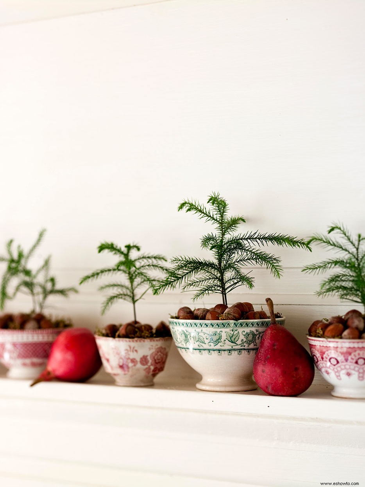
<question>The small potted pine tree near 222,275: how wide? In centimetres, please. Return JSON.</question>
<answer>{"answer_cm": 14}</answer>
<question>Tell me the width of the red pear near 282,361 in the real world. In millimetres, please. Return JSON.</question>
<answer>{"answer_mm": 58}</answer>
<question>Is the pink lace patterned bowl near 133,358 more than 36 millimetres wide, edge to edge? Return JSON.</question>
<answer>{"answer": true}</answer>
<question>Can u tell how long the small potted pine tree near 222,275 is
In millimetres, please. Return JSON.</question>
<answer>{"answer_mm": 203}</answer>
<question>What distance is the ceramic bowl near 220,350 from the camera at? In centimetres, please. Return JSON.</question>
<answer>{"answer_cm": 77}</answer>
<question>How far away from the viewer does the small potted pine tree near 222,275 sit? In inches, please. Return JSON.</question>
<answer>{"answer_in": 32}</answer>
